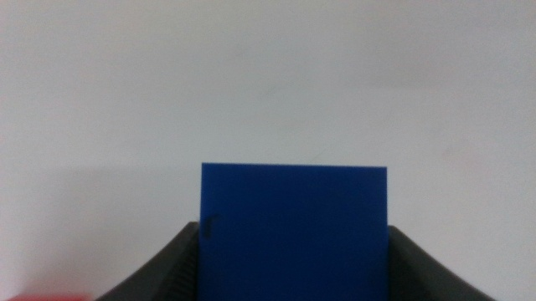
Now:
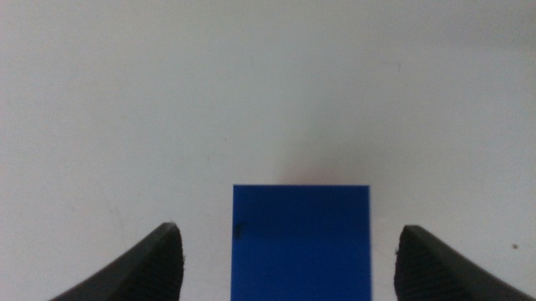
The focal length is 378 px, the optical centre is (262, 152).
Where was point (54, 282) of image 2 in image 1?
out of view
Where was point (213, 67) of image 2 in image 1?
out of view
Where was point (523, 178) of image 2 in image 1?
hidden
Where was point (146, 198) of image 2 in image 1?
out of view
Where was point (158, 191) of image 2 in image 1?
out of view
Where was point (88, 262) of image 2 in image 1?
out of view
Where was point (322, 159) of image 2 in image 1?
[78, 245]
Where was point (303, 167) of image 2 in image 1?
[59, 255]
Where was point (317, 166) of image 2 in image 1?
[74, 253]
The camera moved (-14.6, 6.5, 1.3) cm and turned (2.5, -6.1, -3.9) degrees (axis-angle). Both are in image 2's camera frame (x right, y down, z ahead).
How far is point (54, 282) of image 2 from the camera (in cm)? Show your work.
Match in image 1: out of view, so can't triangulate
Depth ≈ 25.2 cm
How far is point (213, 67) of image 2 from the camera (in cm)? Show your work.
Match in image 1: out of view, so can't triangulate
Depth ≈ 27.6 cm
